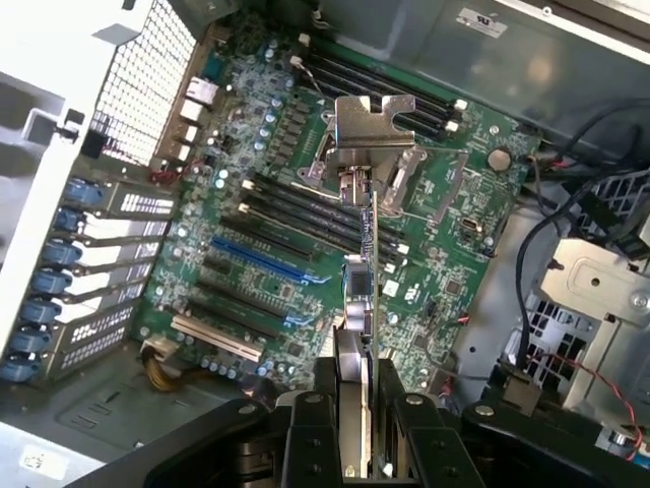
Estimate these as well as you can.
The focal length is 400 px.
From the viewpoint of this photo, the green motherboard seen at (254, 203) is 35.7cm away.
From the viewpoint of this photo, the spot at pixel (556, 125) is 34.0cm away.
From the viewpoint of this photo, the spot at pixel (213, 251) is 36.9cm away.
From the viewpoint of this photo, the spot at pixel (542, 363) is 33.1cm away.
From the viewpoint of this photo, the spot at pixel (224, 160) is 36.4cm away.
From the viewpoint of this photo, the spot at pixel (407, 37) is 30.4cm away.
